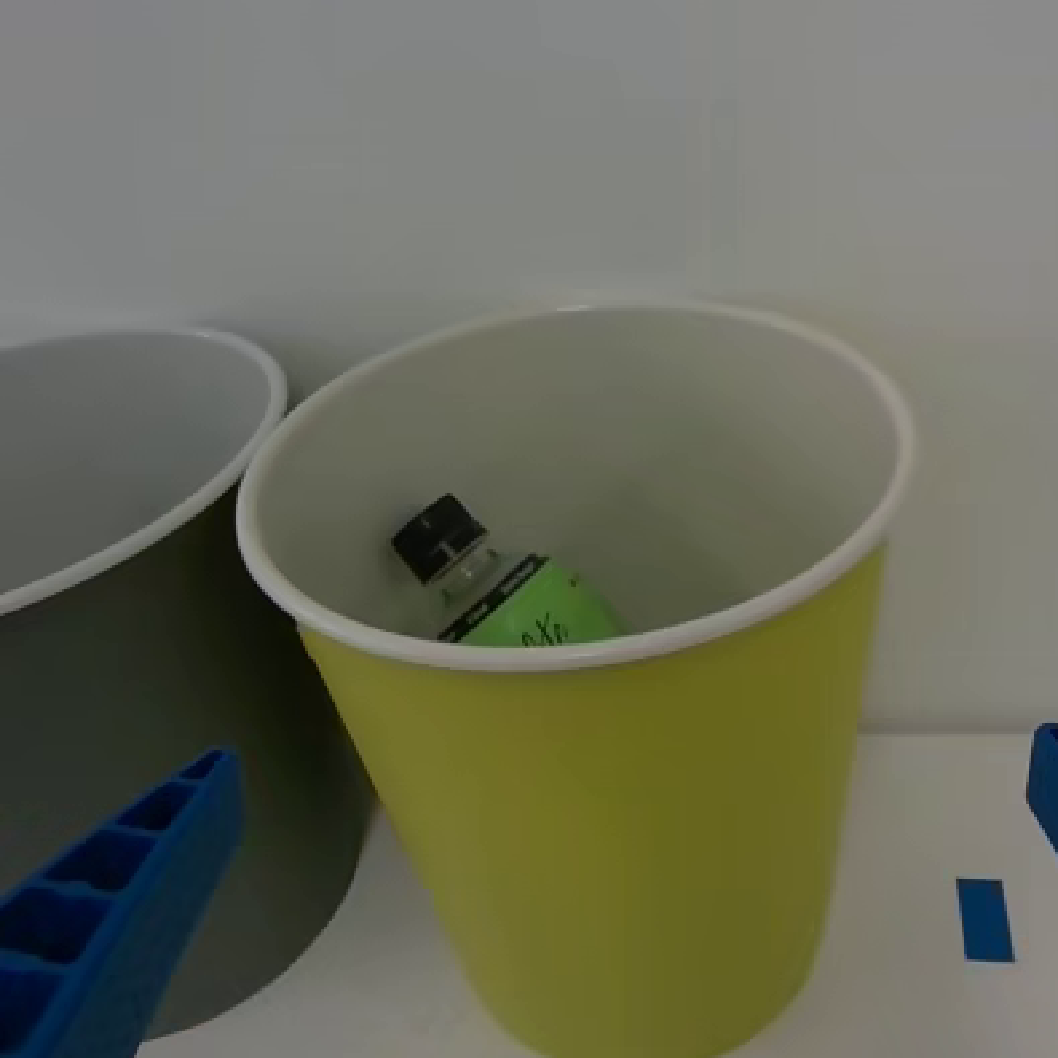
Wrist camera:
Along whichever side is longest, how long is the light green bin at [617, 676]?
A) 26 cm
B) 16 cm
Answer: A
